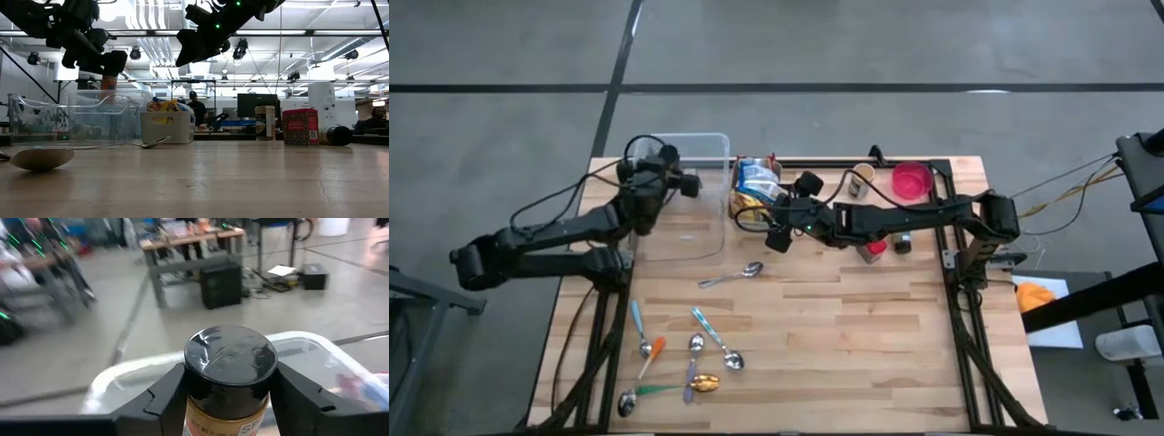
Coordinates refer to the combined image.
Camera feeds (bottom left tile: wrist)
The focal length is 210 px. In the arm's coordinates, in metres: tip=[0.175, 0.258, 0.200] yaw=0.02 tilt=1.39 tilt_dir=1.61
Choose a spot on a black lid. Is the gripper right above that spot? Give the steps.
Black lid: at (229, 409)
Where the gripper would land: (226, 371)
Gap right in the picture ≈ 0.000 m
Gap up in the picture ≈ -0.025 m
Picture right, in the arm's axes = (cos(yaw), sin(yaw)) = (cos(0.02), sin(0.02)) = (1.000, 0.020)
Picture up, in the arm's axes = (-sin(yaw), cos(yaw)) = (-0.020, 1.000)
Move = gap right × picture right + gap up × picture up = 0.000 × (1.000, 0.020) + (-0.025) × (-0.020, 1.000) = (0.001, -0.025) m
New position = tip + move = (0.175, 0.258) + (0.001, -0.025) = (0.176, 0.233) m
Distance to move = √(0.001² + (-0.025)²) = 0.025 m
Lined up (within 0.02 m)? 0.025 ≥ 0.02, so no
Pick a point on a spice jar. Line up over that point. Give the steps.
Spice jar: at (226, 368)
Where the gripper would land: (226, 371)
Gap right in the picture ≈ 0.000 m
Gap up in the picture ≈ -0.017 m
Picture right, in the arm's axes = (cos(yaw), sin(yaw)) = (cos(0.02), sin(0.02)) = (1.000, 0.020)
Picture up, in the arm's axes = (-sin(yaw), cos(yaw)) = (-0.020, 1.000)
Move = gap right × picture right + gap up × picture up = 0.000 × (1.000, 0.020) + (-0.017) × (-0.020, 1.000) = (0.000, -0.017) m
New position = tip + move = (0.175, 0.258) + (0.000, -0.017) = (0.175, 0.241) m
Distance to move = √(0.000² + (-0.017)²) = 0.017 m
Lined up already (within 0.02 m)? 0.017 < 0.02, so yes
